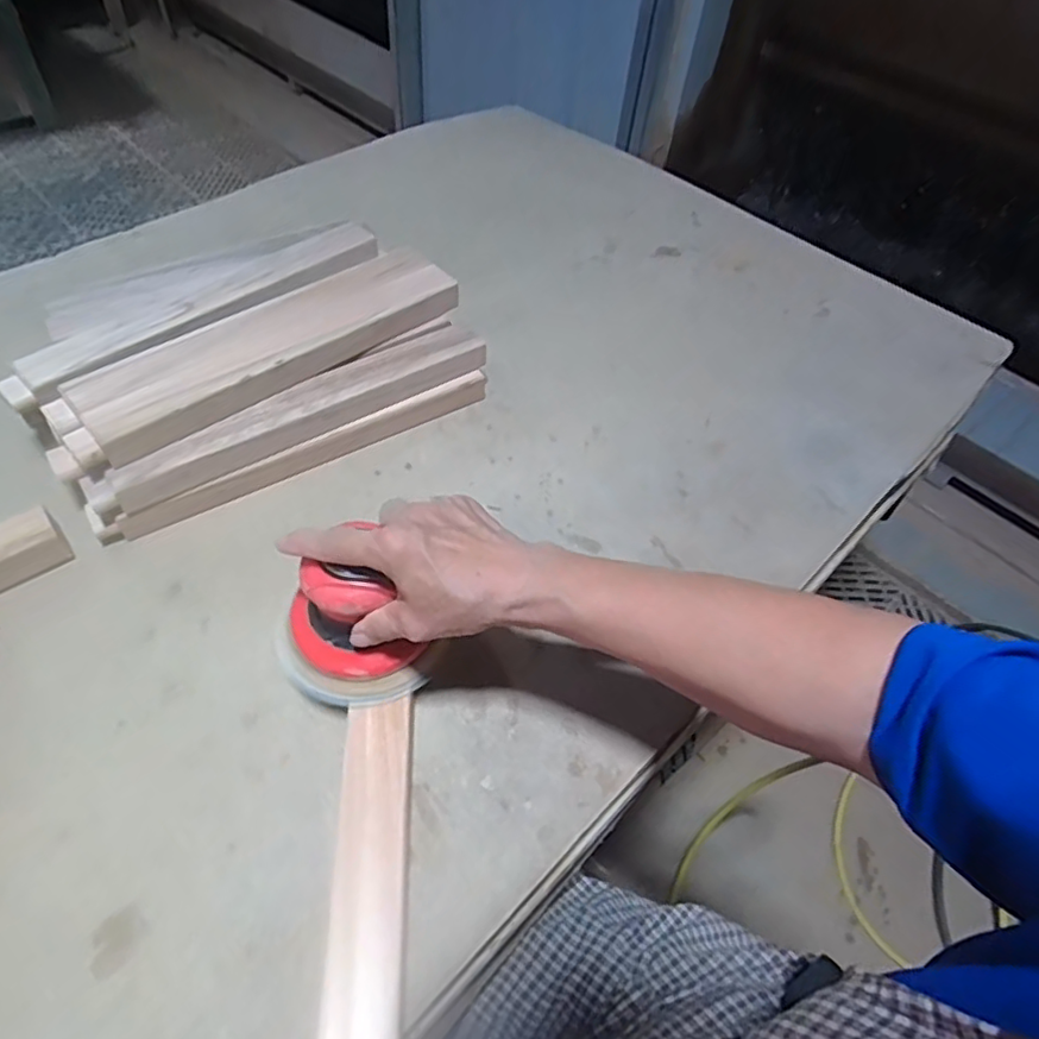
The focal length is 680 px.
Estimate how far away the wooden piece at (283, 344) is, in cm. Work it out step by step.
Edge pixels: (83, 428), (443, 271)
Real size ≈ 33.1 cm
Apparent size = √((443 - 83)² + (428 - 271)²) = 393 px
Distance = focal length · real size / apparent size = 680 · 33.1 / 393 = 57.3 cm
